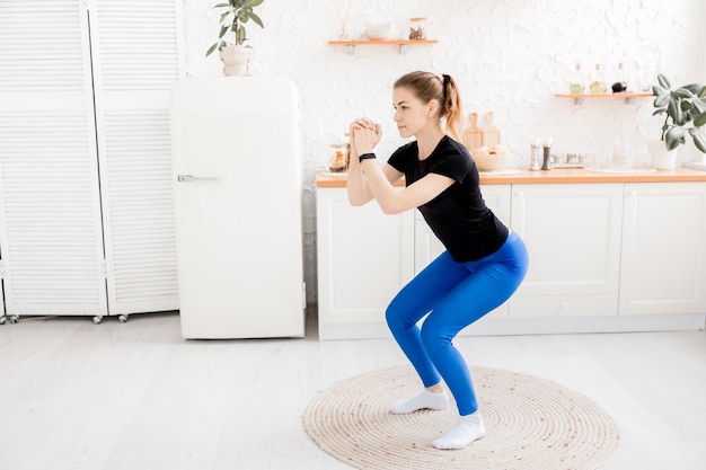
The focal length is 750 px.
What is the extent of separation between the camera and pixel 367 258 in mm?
3688

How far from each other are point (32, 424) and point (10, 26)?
6.89 feet

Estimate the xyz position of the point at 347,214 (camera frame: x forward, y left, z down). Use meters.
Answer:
(3.64, 0.02, -0.10)

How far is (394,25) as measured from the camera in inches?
157

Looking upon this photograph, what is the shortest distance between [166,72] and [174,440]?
2.05 metres

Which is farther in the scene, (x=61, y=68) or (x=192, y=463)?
(x=61, y=68)

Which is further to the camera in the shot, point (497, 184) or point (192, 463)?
point (497, 184)

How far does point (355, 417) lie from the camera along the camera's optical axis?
9.29 feet

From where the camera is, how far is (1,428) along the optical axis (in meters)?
2.76

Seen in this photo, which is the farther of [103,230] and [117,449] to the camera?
[103,230]

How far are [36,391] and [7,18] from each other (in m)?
1.92

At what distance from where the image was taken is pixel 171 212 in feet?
13.2

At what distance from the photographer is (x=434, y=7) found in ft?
13.4

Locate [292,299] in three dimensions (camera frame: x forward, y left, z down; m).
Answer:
(3.70, 0.30, 0.32)

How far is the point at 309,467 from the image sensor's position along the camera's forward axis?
244cm

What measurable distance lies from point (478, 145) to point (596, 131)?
70 centimetres

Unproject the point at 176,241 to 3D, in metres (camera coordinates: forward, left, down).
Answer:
(3.78, 0.89, 0.03)

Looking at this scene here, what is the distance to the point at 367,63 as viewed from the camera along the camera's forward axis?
13.5ft

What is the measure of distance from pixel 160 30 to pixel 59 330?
165 centimetres

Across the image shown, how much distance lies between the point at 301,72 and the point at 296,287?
1229 millimetres

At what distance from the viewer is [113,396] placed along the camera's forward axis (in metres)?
3.05
